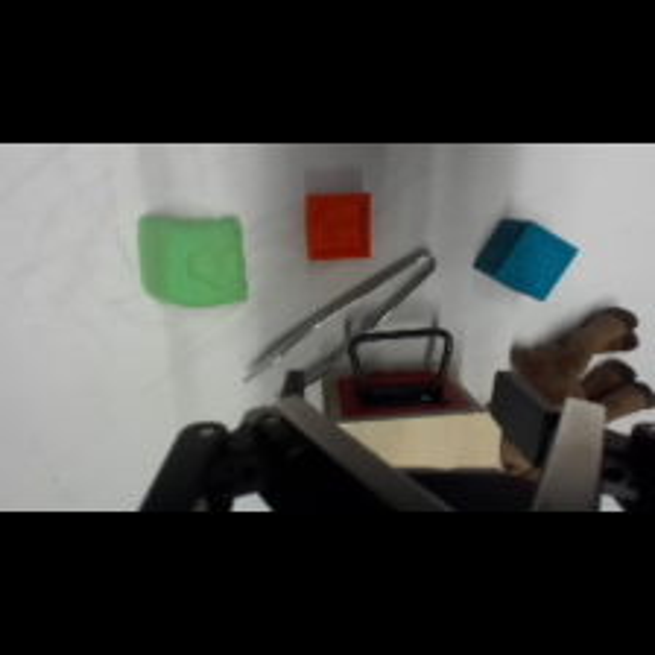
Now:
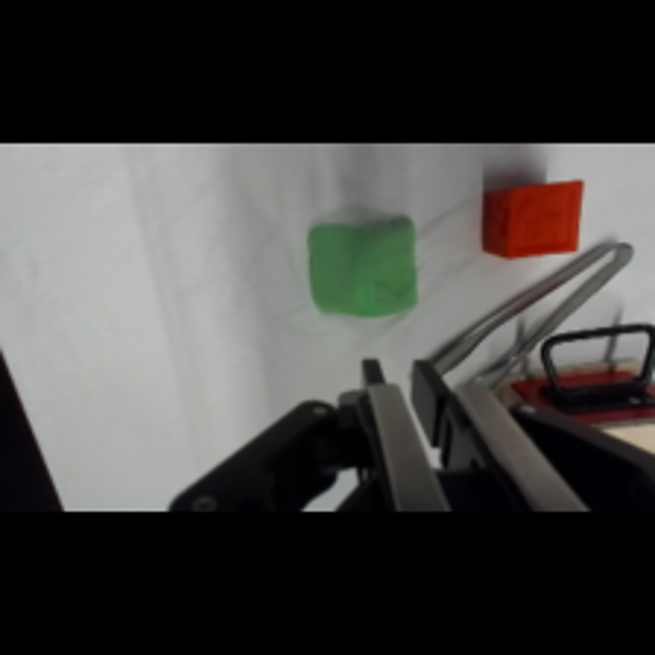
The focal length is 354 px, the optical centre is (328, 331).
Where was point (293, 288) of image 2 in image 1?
[127, 276]
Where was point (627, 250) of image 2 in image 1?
[431, 260]
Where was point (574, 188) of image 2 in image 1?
[364, 199]
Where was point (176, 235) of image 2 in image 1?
[2, 216]
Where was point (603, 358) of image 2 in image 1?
[424, 358]
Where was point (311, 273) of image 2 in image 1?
[139, 263]
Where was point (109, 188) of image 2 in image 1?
out of view
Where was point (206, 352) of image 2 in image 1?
[39, 336]
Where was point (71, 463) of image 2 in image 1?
out of view
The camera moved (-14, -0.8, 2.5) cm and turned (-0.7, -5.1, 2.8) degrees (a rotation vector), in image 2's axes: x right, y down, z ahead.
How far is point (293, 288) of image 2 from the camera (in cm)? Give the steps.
In image 1: (127, 276)
Lens distortion: small
Without the rotation = (127, 276) rotated by (0.7, 5.1, -2.8) degrees = (164, 283)
Shift in x = 164 - 293 = -129 px
Pixels from centre = 164 - 328 = -164 px
Depth = (focal length * move right - pixels from centre * move ahead) / shift = (354 * (-14) - (-164) * 2.5) / (-129) = (-4956 - (-410)) / (-129) = -4546 / (-129) = 35.2 cm
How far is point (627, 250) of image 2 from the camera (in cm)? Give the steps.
In image 1: (431, 260)
Lens distortion: small
Without the rotation = (431, 260) rotated by (0.7, 5.1, -2.8) degrees = (463, 247)
Shift in x = 463 - 627 = -164 px
Pixels from centre = 463 - 328 = 135 px
Depth = (focal length * move right - pixels from centre * move ahead) / shift = (354 * (-14) - 135 * 2.5) / (-164) = (-4956 - 337.5) / (-164) = -5293.5 / (-164) = 32.3 cm
